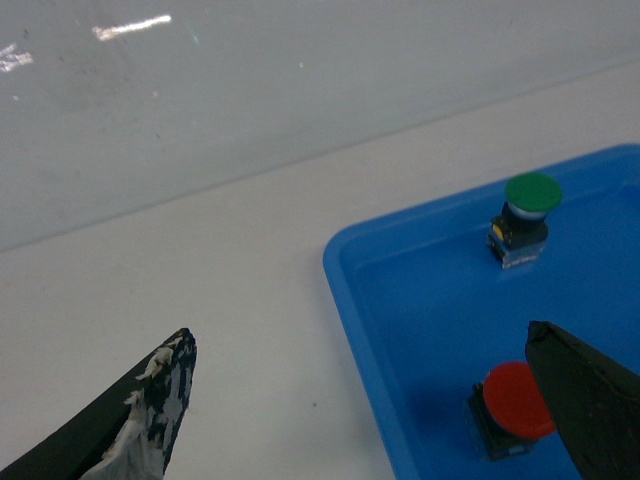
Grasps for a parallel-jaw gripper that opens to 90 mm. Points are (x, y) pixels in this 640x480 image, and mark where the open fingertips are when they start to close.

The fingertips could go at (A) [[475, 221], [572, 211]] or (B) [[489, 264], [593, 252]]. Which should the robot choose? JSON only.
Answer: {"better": "A", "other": "misses"}

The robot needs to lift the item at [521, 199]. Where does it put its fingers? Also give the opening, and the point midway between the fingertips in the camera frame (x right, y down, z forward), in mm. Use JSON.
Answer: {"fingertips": [[484, 209], [567, 228]], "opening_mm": 61, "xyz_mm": [152, -25, 314]}

